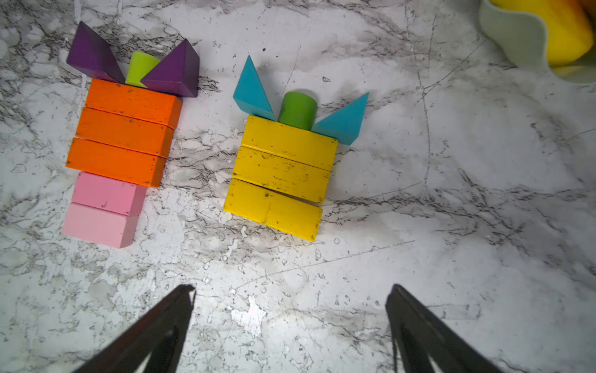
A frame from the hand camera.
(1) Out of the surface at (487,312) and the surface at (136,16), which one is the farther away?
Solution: The surface at (136,16).
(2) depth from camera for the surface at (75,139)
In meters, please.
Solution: 0.211 metres.
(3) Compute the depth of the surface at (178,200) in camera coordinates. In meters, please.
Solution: 0.216 metres.
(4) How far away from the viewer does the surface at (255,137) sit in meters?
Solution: 0.203 metres.
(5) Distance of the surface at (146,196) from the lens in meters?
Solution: 0.218 metres.
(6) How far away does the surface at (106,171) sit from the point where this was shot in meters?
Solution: 0.207 metres.
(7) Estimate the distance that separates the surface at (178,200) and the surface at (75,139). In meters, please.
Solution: 0.117 metres.
